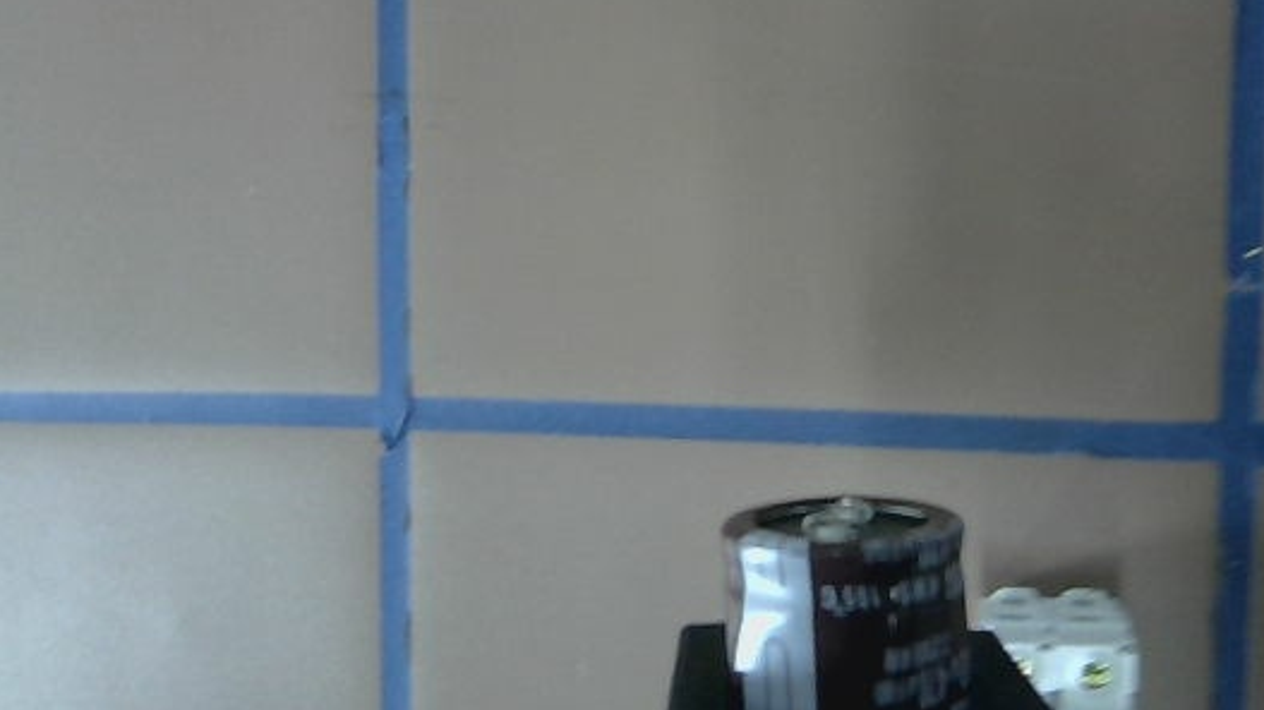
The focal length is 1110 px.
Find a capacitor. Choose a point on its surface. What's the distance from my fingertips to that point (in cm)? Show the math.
Where the fingertips would meet: pixel (840, 694), depth ≈ 16.0 cm
Capacitor: pixel (847, 617), depth ≈ 12.6 cm
Forward = object depth − fingertip depth = 12.6 − 16.0 = -3.4 cm
Right of the fingertips ≈ -0.2 cm
Down from the fingertips ≈ -2.1 cm
Total distance = √(forward² + right² + down²) = √((-3.4)² + (-0.2)² + (-2.1)²) = 4.0 cm
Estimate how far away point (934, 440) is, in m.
0.302
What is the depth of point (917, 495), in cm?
30.3
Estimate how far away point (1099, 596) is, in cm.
28.9
